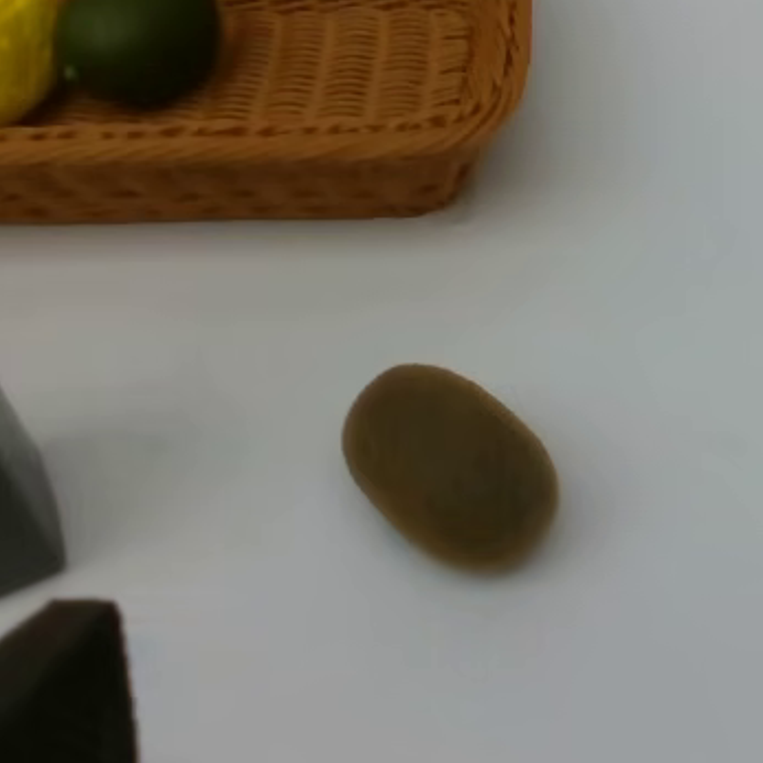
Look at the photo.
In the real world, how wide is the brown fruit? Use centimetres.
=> 5.3 centimeters
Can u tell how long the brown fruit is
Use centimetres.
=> 8.2 centimeters
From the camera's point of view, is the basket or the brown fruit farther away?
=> the basket
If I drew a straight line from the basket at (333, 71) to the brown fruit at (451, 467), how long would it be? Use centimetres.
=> 28.2 centimeters
